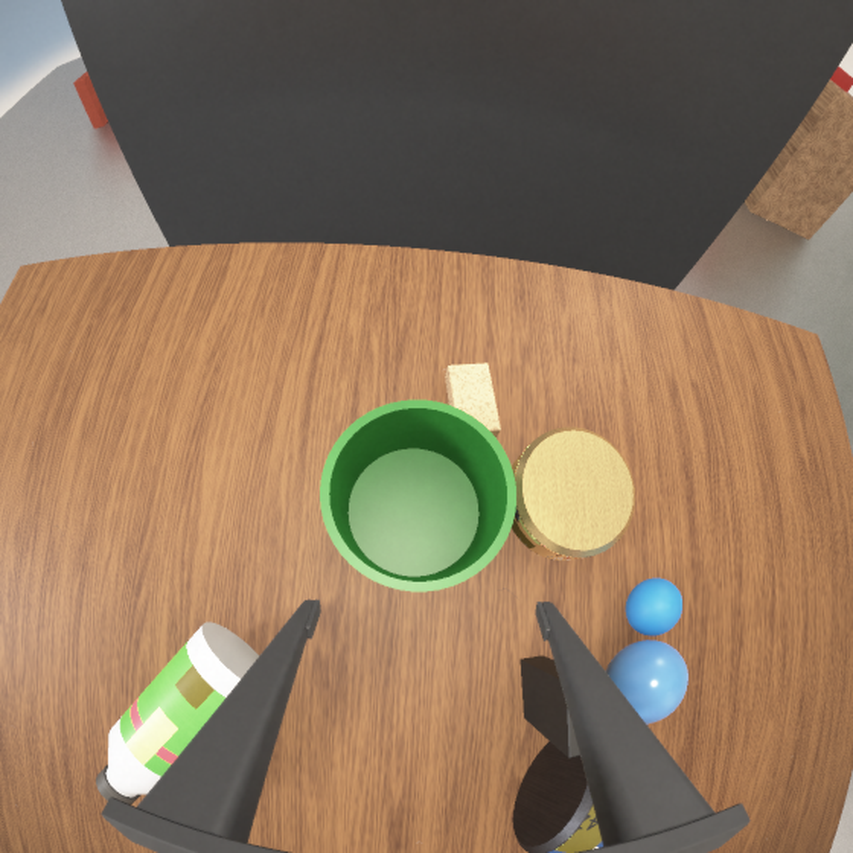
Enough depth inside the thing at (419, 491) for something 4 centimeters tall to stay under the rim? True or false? True
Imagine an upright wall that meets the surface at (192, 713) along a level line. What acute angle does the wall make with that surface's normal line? Around 13°
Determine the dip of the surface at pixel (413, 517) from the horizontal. Around 0°
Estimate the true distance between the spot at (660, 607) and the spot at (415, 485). Around 18 centimeters
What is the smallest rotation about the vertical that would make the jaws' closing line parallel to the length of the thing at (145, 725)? Around 51°
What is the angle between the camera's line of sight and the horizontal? Around 69°
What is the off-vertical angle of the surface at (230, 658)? Around 1°
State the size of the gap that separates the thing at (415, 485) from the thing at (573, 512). Around 1 centimeter
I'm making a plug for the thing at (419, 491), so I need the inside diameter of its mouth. Around 9 centimeters
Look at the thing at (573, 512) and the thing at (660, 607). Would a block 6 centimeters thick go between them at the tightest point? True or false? False
